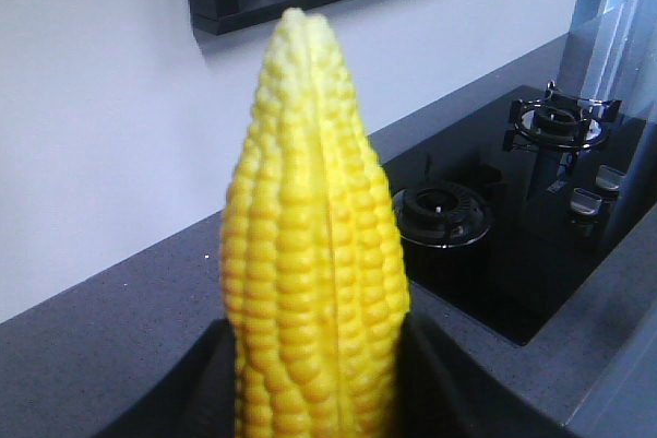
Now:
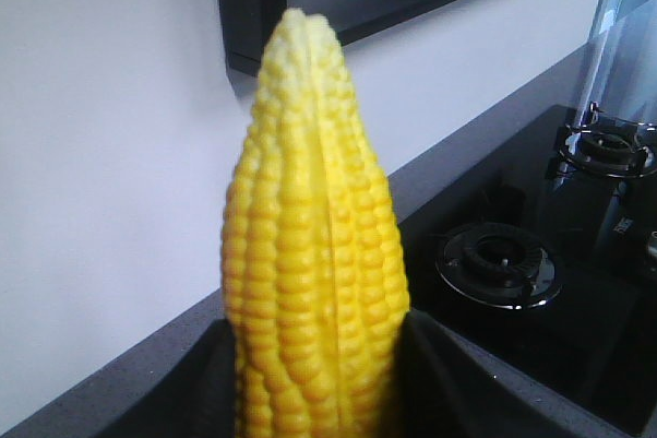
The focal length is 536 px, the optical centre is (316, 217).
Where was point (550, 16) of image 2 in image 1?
[524, 4]
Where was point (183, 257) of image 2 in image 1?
[156, 191]
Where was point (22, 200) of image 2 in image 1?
[16, 125]
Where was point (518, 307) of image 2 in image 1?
[445, 246]
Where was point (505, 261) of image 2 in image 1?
[439, 208]
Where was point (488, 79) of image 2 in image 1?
[458, 59]
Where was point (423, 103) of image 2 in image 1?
[389, 76]
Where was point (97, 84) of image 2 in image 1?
[79, 34]
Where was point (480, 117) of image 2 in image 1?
[450, 95]
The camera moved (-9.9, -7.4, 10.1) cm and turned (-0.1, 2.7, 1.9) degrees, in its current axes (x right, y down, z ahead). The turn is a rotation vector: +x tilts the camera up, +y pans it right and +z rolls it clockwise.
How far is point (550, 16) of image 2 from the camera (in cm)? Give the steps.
Match in image 1: (524, 4)
Lens distortion: small
Without the rotation = (524, 4) rotated by (0.1, -2.7, -1.9) degrees = (489, 0)
Shift in x = 489 − 550 = -61 px
Pixels from centre = 489 − 316 = 173 px
Depth = (focal length × move right − pixels from centre × move ahead) / shift = (536 × (-9.9) − 173 × 10.1) / (-61) = (-5306.4 − 1747.3) / (-61) = -7053.7 / (-61) = 115.6 cm
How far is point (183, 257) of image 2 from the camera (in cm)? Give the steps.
Match in image 1: (156, 191)
Lens distortion: small
Without the rotation = (156, 191) rotated by (0.1, -2.7, -1.9) degrees = (127, 195)
Shift in y = 195 − 257 = -62 px
Pixels from centre = 195 − 217 = -22 px
Depth = (focal length × move down − pixels from centre × move ahead) / shift = (536 × (-7.4) − (-22) × 10.1) / (-62) = (-3966.4 − (-222.2)) / (-62) = -3744.2 / (-62) = 60.4 cm
